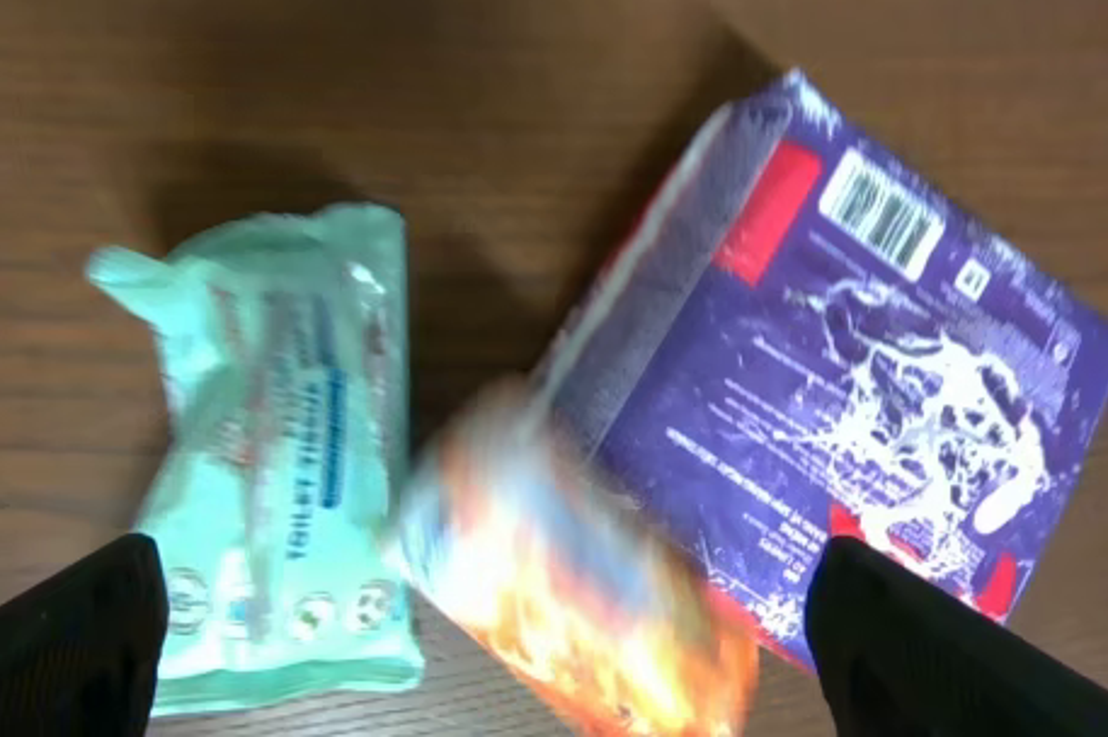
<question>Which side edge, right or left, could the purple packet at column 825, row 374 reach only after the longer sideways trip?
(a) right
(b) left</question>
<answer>b</answer>
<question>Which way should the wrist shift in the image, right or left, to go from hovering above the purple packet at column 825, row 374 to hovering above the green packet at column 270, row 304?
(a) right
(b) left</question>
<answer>b</answer>
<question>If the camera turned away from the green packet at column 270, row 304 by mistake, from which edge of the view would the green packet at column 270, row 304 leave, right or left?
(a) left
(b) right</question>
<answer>a</answer>
